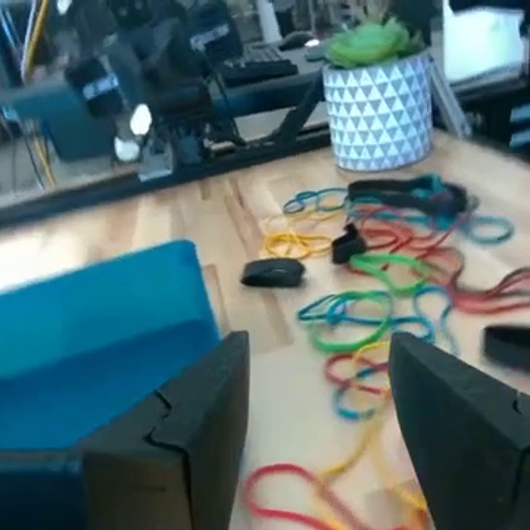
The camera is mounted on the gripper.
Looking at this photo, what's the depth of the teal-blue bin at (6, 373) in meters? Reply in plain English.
The z-distance from the camera to the teal-blue bin is 0.313 metres.
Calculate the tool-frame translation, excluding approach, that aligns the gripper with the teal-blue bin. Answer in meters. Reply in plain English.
To face the teal-blue bin head-on, the hand should translate 0.190 metres to the left and 0.116 metres down.
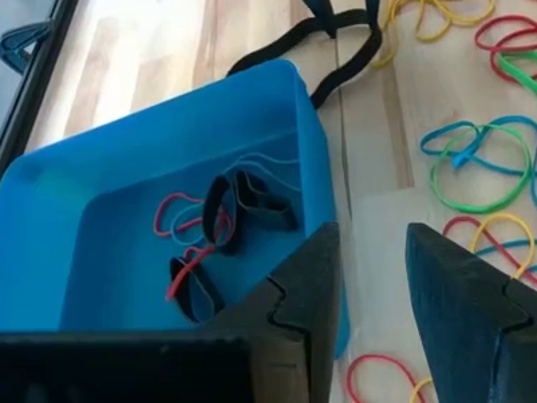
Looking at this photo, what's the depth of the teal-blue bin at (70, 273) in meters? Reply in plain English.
The z-distance from the camera to the teal-blue bin is 0.352 metres.
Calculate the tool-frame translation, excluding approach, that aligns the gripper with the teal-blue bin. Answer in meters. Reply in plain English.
To face the teal-blue bin head-on, the hand should translate 0.227 metres to the left and 0.148 metres down.
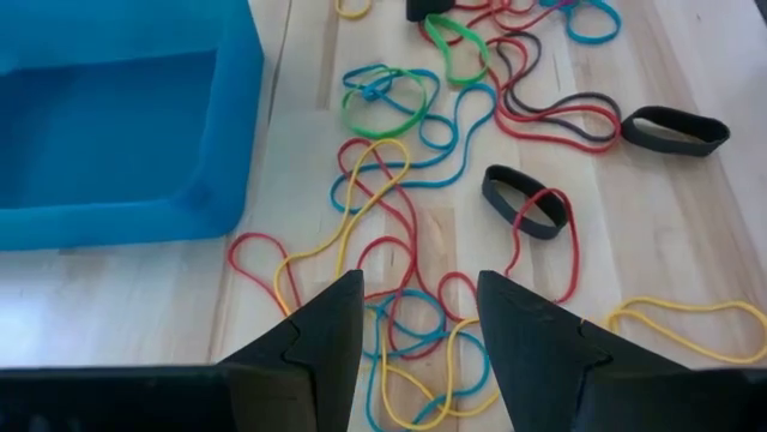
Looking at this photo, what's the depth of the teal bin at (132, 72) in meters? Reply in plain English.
The z-distance from the camera to the teal bin is 0.314 metres.
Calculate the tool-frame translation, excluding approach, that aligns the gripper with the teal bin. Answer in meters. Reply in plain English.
To face the teal bin head-on, the hand should translate 0.219 metres to the left and 0.061 metres up.
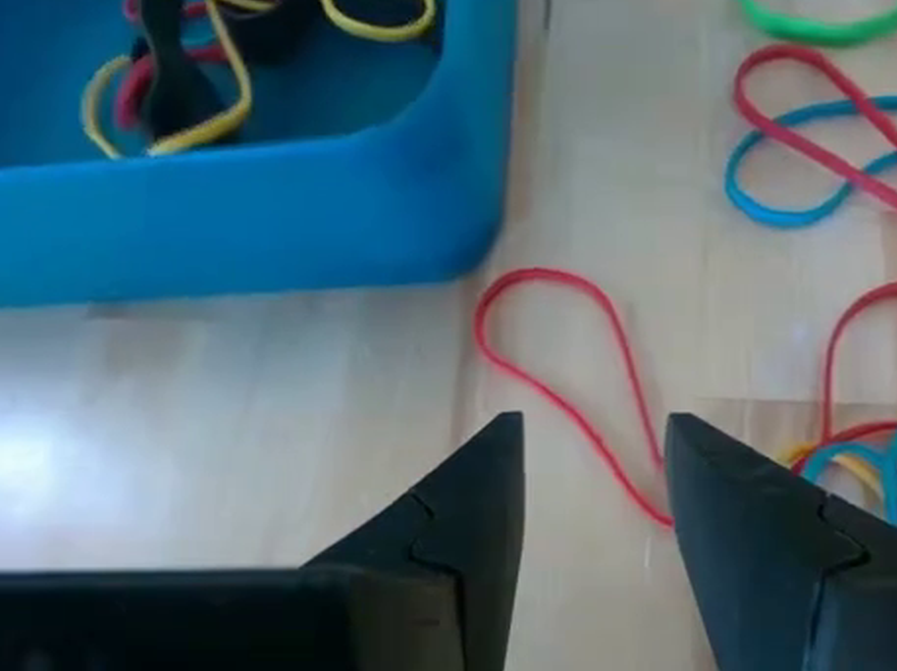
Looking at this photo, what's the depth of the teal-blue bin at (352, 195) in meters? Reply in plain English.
The z-distance from the camera to the teal-blue bin is 0.118 metres.
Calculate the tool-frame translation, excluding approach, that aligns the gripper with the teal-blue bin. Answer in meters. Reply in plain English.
To face the teal-blue bin head-on, the hand should translate 0.045 metres to the left and 0.039 metres up.
